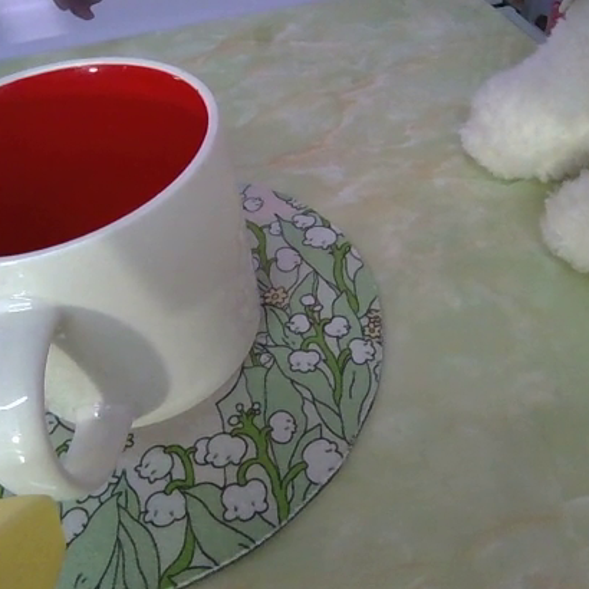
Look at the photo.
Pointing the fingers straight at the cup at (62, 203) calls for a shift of nine centimetres left and two centimetres up.
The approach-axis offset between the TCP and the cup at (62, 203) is eleven centimetres.
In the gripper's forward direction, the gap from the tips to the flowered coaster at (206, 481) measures six centimetres.
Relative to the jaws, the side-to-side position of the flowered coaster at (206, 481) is four centimetres left.
